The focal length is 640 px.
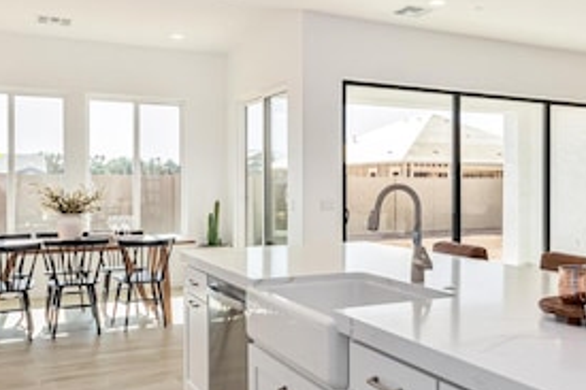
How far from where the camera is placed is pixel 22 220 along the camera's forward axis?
24.2 ft

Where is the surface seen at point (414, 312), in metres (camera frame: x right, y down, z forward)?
(0.36, 0.34, 1.84)

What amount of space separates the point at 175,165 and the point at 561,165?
4721mm

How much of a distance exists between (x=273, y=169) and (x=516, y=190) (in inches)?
116

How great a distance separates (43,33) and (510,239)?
18.9 ft

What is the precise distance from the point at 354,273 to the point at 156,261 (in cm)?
382

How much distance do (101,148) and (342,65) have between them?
10.3ft

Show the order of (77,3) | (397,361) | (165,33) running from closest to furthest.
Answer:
(397,361)
(77,3)
(165,33)

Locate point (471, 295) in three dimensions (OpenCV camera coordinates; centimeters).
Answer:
(61, 34, 211)

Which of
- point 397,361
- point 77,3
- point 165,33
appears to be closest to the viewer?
point 397,361

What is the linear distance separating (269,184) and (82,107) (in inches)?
92.9

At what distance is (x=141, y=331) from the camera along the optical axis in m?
5.75

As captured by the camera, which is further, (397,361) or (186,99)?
(186,99)

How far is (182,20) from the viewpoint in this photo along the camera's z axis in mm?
6464

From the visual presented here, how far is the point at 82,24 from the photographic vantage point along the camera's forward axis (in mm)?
6738

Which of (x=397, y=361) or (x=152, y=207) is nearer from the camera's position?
(x=397, y=361)

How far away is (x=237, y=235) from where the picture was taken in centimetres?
760

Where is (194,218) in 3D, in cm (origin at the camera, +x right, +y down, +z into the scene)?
(-115, 29, 798)

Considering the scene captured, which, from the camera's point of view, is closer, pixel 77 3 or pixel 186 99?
pixel 77 3

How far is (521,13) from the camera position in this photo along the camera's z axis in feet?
18.9

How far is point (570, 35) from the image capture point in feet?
21.4

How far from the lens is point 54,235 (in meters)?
6.64

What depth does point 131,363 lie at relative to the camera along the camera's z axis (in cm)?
473
